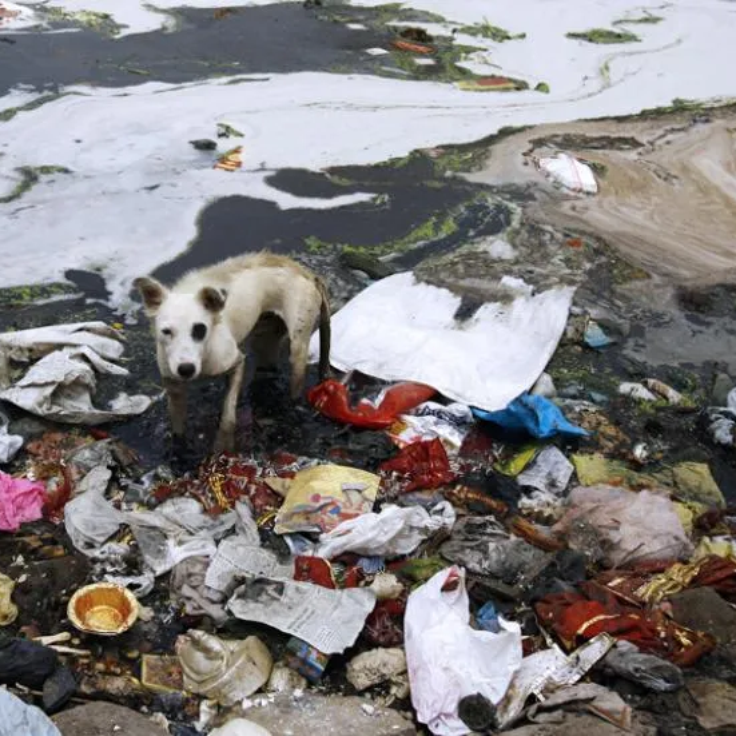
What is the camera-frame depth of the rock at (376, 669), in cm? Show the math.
Edge pixels: (345, 674), (406, 662)
True size parallel to the image plane ≈ 29.6 cm
Apparent size = √((406 - 345)² + (674 - 662)²) = 62 px
Focal length ≈ 840 px
Depth = focal length × true size / apparent size = 840 × 29.6 / 62 = 401.0 cm
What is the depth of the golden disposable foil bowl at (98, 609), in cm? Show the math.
Edge pixels: (66, 608), (140, 608)
True size parallel to the image plane ≈ 37.1 cm
Apparent size = 140 - 66 = 74 px
Depth = focal length × true size / apparent size = 840 × 37.1 / 74 = 421.1 cm
